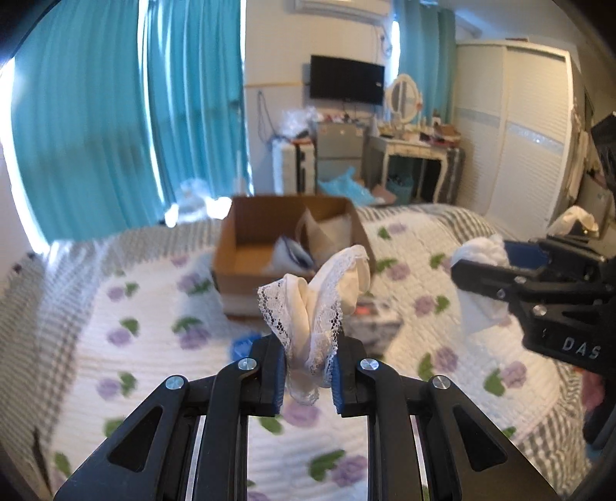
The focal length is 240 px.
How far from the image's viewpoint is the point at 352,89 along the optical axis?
171.9 centimetres

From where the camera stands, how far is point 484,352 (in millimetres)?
270

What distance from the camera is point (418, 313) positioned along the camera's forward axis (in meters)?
0.369

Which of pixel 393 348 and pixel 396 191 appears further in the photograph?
pixel 396 191

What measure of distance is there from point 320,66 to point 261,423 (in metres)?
2.258

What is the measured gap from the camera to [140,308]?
13.48 inches

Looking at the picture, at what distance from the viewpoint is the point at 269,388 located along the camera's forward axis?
0.223ft

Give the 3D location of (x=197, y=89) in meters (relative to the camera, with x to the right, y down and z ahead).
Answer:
(-0.946, -1.482, 1.527)

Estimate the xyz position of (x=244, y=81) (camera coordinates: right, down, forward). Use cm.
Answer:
(-52.0, -152.3, 156.8)

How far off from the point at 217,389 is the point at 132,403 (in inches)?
11.61

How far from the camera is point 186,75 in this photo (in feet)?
4.584

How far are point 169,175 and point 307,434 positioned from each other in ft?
7.619

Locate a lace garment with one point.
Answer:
(308, 308)

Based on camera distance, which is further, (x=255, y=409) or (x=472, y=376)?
(x=472, y=376)

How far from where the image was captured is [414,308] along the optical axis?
380mm

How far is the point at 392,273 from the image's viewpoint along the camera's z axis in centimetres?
43.8

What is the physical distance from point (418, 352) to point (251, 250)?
34.8 centimetres

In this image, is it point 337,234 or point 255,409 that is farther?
point 337,234
